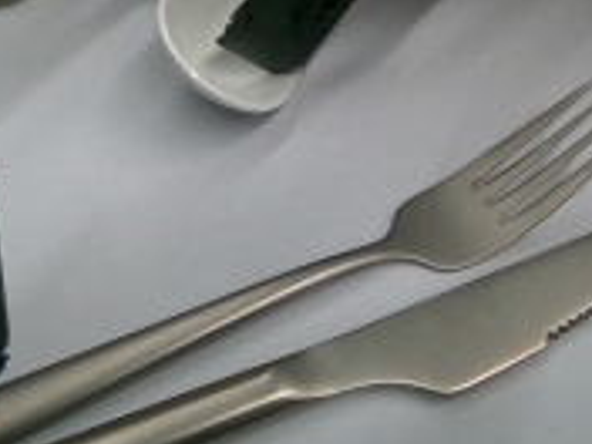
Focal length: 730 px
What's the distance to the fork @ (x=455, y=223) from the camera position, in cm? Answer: 18.4 cm
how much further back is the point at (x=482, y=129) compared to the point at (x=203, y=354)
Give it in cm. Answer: 4.4 cm
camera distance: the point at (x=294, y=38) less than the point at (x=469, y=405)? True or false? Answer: False
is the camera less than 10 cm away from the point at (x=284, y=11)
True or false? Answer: False
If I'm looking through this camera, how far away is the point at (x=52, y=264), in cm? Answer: 17.1 cm
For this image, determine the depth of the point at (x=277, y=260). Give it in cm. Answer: 17.6 cm
